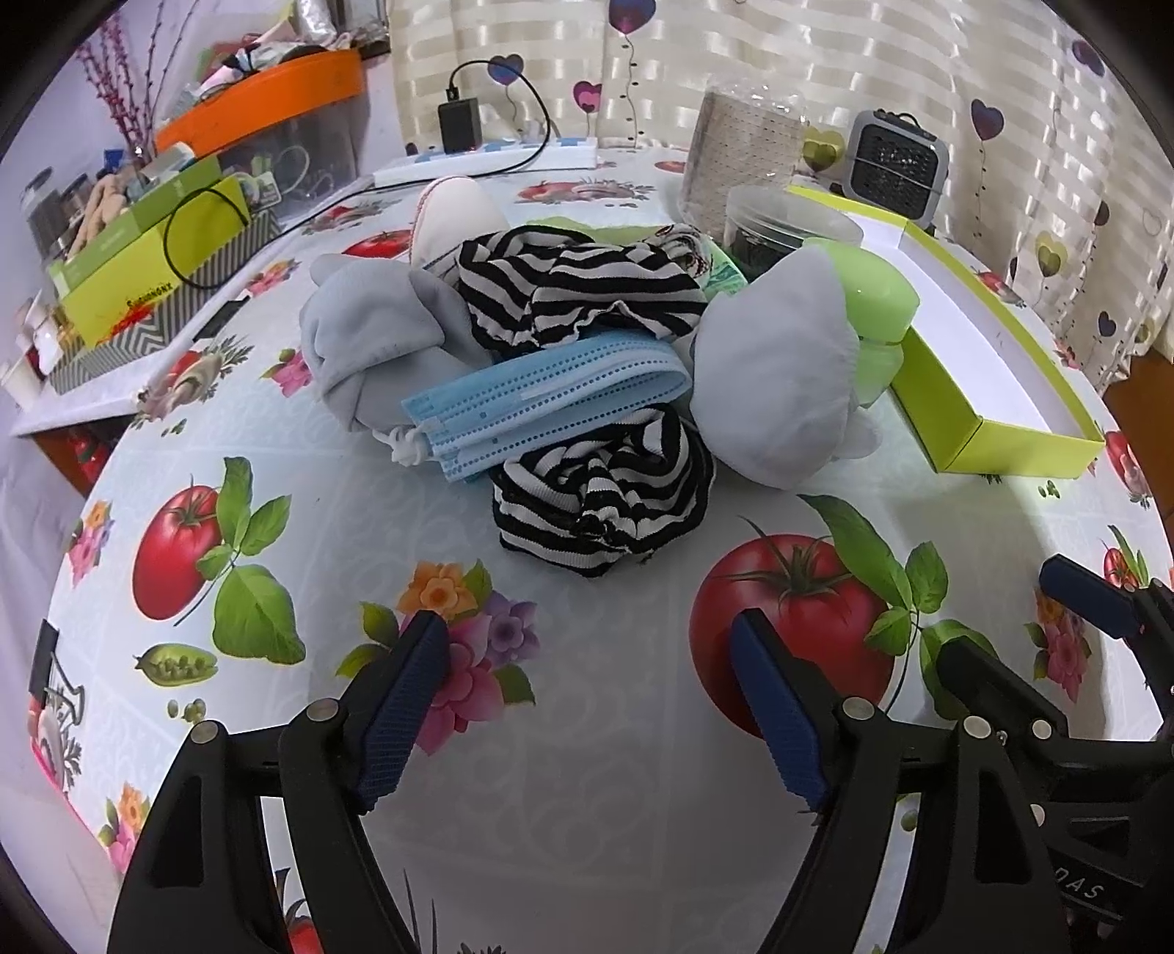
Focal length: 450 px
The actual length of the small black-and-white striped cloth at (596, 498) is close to 6.7 cm.
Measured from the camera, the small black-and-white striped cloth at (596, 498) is 11.9 cm away.
